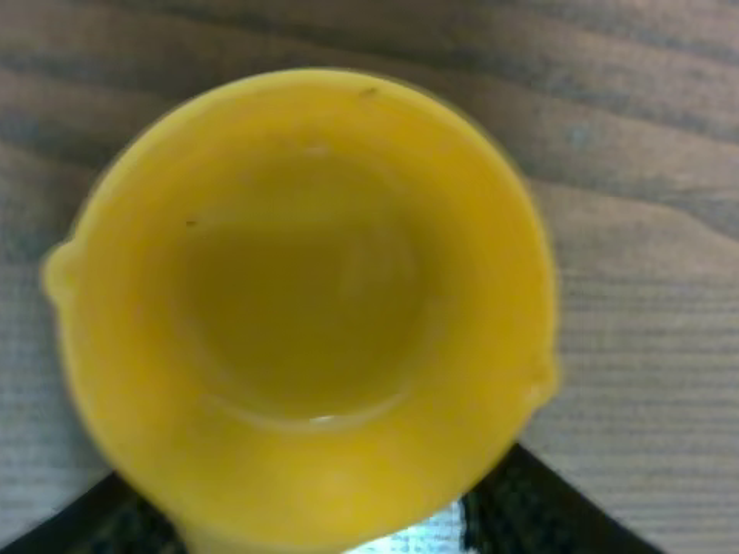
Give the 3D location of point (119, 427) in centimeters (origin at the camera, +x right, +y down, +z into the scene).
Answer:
(-3.6, 2.2, 7.0)

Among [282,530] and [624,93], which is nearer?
[282,530]

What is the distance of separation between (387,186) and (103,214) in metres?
0.045

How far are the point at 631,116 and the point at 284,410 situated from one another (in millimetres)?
87

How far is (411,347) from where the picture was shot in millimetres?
93

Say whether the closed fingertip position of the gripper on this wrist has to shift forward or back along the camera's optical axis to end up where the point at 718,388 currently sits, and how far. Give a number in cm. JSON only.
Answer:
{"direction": "forward", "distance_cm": 1.9}

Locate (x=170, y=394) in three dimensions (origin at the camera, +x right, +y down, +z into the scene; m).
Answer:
(-0.033, 0.019, 0.080)

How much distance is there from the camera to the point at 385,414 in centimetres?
9.1

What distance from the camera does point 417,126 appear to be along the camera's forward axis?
0.078 metres

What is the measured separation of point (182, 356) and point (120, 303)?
15 mm

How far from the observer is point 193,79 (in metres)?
0.084

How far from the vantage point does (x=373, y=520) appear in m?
0.077

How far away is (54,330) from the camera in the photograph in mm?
87

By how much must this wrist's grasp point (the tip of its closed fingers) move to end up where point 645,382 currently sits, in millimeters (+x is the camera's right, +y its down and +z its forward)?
(66, -11, 16)

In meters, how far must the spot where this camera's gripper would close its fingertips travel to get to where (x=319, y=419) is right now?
0.009

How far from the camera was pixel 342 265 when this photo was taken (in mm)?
91

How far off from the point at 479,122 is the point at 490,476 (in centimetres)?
6.3

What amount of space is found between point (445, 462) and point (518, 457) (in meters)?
0.011

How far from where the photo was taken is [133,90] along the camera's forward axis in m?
0.083

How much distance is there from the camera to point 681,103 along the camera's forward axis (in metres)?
0.101

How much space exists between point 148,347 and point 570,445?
0.290 ft

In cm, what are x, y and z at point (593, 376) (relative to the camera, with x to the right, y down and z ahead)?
(4.7, 2.1, 10.8)

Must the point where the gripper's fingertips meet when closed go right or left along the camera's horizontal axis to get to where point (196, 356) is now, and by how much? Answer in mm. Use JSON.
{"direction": "left", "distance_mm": 24}

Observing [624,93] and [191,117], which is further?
[624,93]
